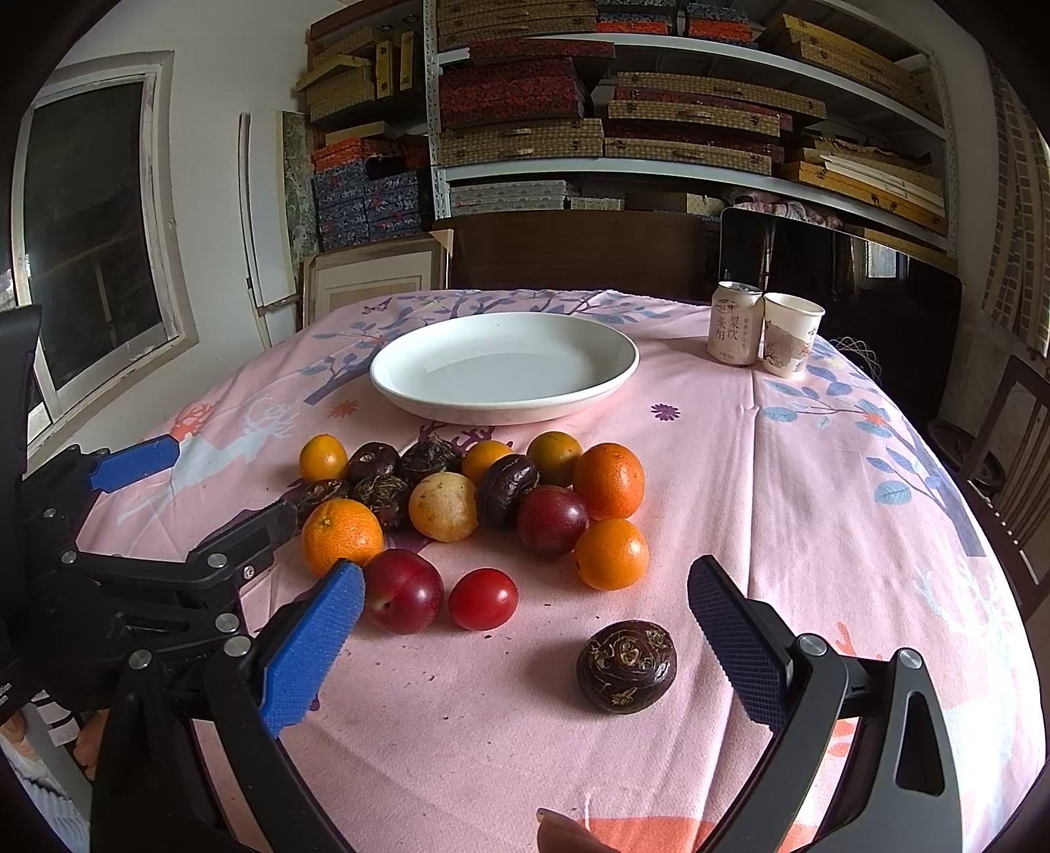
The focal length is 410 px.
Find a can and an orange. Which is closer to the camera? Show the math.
Can: at (734, 332), depth ≈ 39.8 cm
Orange: at (610, 552), depth ≈ 18.1 cm
Compare the depths: 18.1 < 39.8
Answer: orange
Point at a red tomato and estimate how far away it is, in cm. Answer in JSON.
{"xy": [483, 600], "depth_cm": 16.9}
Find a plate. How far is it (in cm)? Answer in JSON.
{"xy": [516, 365], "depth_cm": 42.0}
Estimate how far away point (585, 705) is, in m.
0.142
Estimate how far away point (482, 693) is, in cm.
15.0
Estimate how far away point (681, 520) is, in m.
0.231
